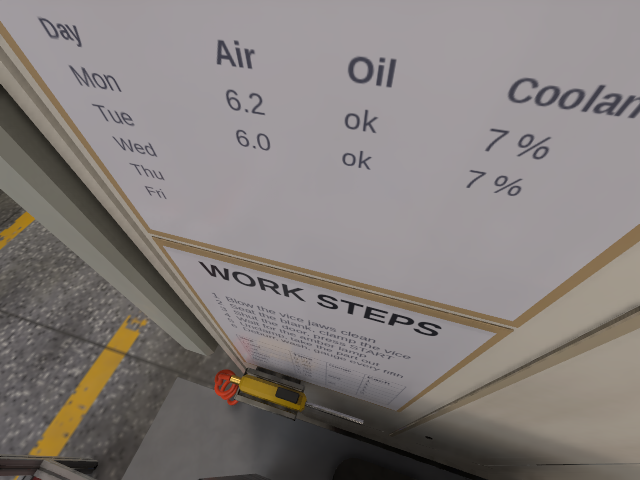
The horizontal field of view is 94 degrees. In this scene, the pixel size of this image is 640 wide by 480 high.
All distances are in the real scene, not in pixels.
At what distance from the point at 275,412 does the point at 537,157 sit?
0.49m

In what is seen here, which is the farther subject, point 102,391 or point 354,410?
point 102,391

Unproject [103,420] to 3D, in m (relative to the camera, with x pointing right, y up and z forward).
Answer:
(-0.898, -0.749, 1.245)

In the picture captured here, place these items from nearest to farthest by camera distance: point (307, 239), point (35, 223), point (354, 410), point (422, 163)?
point (422, 163)
point (307, 239)
point (354, 410)
point (35, 223)

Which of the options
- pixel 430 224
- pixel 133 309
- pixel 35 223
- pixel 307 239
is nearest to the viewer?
pixel 430 224

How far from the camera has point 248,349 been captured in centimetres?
43.8

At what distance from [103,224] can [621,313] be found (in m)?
0.34

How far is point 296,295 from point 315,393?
0.40m

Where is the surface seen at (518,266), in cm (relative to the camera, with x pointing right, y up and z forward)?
(9.5, -1.3, 14.4)

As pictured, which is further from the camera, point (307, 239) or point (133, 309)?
point (133, 309)

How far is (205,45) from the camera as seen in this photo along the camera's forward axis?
0.10m

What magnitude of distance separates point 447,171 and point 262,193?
9.0 cm

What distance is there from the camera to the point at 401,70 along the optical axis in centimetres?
9.3

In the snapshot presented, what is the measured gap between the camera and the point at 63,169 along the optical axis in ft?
0.65

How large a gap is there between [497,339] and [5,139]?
0.32 m

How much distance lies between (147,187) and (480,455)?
0.71m

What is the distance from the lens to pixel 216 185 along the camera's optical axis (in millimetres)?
163

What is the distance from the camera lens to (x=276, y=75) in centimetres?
10.6

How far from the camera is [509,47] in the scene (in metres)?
0.08

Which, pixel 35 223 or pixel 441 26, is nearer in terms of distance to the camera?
pixel 441 26

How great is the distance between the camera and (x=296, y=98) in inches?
4.34

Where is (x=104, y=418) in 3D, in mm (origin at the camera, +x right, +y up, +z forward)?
(-897, -743, 1250)

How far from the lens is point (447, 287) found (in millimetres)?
175
